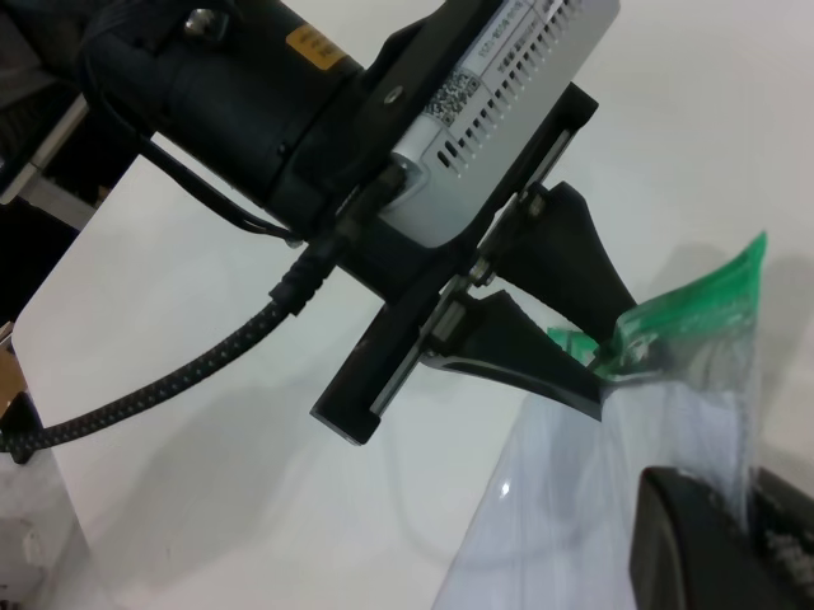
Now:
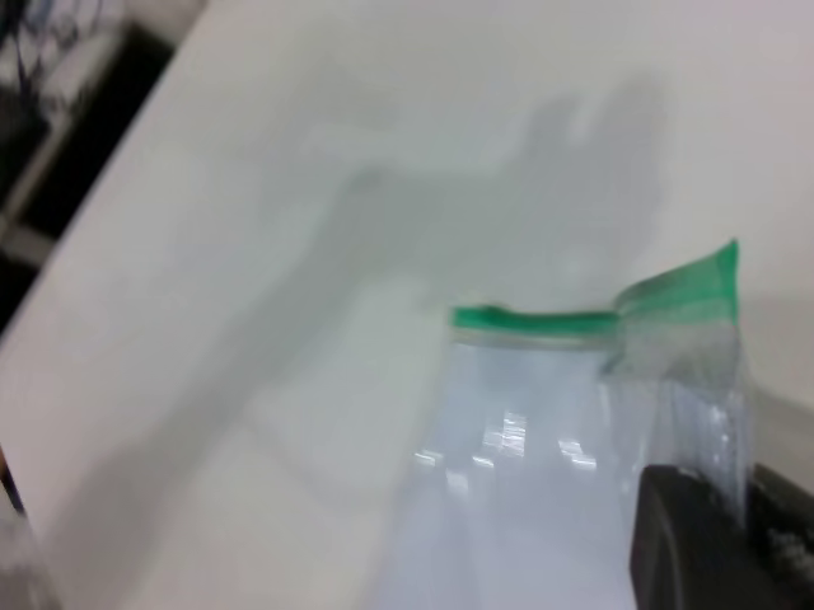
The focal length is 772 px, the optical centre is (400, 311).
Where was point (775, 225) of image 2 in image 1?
[780, 291]
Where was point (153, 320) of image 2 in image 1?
[203, 309]
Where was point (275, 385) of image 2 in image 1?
[318, 380]
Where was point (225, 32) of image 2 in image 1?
hidden
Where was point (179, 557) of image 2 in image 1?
[217, 525]
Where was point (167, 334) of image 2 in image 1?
[216, 323]
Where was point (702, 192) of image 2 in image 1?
[721, 255]
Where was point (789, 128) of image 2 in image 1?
[800, 210]
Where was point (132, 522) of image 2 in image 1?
[173, 490]
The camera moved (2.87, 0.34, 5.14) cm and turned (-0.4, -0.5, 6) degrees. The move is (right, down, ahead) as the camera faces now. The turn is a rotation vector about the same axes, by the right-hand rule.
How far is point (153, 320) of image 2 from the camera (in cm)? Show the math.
Match in image 1: (203, 309)
Lens distortion: small
Without the rotation = (203, 309) rotated by (0.4, 0.5, -6) degrees = (211, 324)
Shift in x = 211 − 153 = 58 px
Pixels from centre = 211 − 400 = -189 px
Depth = (focal length × move right − pixels from centre × move ahead) / shift = (772 × 2.87 − (-189) × 5.14) / 58 = (2215.64 − (-971.46)) / 58 = 3187.1 / 58 = 54.9 cm
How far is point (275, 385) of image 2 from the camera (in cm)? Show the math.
Match in image 1: (318, 380)
Lens distortion: small
Without the rotation = (318, 380) rotated by (0.4, 0.5, -6) degrees = (332, 382)
Shift in x = 332 − 275 = 57 px
Pixels from centre = 332 − 400 = -68 px
Depth = (focal length × move right − pixels from centre × move ahead) / shift = (772 × 2.87 − (-68) × 5.14) / 57 = (2215.64 − (-349.52)) / 57 = 2565.16 / 57 = 45.0 cm
